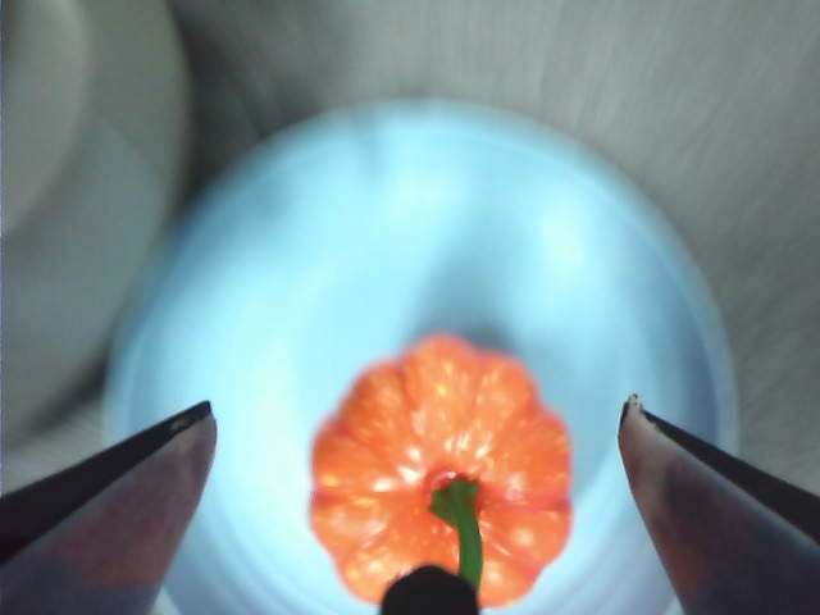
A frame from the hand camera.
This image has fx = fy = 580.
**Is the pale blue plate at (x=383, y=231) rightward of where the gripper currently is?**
No

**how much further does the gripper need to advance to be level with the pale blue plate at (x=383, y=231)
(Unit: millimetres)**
101 mm

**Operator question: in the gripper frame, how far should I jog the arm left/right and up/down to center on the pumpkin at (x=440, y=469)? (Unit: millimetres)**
5 mm right, 24 mm down

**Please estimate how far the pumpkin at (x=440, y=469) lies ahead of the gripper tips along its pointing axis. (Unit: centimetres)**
1.2 cm

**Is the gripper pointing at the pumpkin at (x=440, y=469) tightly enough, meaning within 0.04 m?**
Yes

